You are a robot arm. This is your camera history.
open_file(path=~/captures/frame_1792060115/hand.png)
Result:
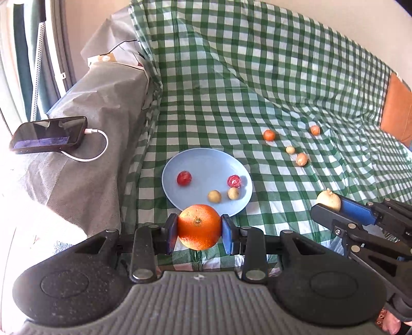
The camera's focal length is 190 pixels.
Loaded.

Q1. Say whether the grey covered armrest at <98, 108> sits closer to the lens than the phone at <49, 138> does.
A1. No

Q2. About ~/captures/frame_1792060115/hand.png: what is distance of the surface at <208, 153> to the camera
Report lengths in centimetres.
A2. Approximately 47.4 centimeters

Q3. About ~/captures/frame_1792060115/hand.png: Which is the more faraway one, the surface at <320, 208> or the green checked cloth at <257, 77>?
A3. The green checked cloth at <257, 77>

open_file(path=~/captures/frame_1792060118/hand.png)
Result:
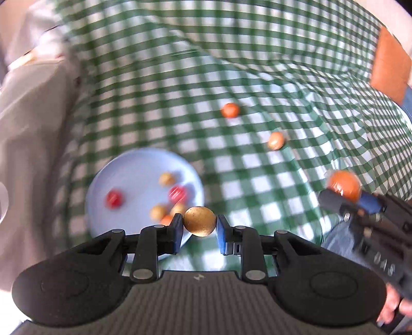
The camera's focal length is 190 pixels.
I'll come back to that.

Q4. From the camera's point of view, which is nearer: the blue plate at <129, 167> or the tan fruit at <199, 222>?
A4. The tan fruit

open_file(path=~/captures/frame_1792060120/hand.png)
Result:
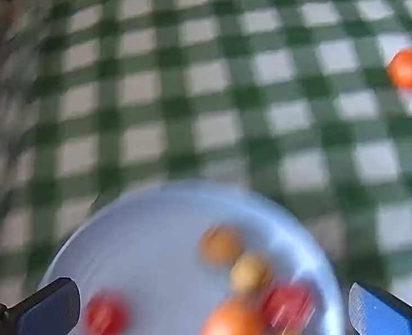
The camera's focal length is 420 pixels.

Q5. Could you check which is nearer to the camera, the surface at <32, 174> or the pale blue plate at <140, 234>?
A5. The pale blue plate at <140, 234>

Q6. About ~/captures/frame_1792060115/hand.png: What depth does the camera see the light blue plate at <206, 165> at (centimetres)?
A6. Approximately 45.8 centimeters

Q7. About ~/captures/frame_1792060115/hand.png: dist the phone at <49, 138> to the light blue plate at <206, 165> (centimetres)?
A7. Approximately 34.4 centimeters

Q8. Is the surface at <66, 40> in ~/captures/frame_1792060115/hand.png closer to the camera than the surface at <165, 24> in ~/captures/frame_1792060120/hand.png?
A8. No

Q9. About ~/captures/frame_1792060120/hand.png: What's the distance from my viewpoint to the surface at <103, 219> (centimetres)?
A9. Approximately 27.6 centimeters

